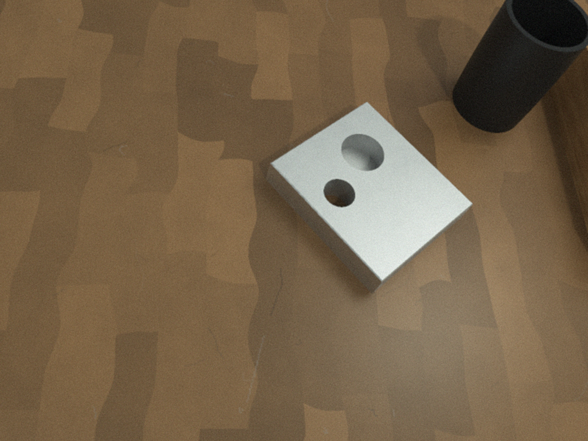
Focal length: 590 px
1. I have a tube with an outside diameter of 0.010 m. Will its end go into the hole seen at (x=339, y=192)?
Yes
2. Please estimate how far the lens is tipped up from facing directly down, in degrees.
31°
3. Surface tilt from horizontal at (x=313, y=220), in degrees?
90°
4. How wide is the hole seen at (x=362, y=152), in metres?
0.022 m
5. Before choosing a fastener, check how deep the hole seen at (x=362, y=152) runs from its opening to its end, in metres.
0.012 m
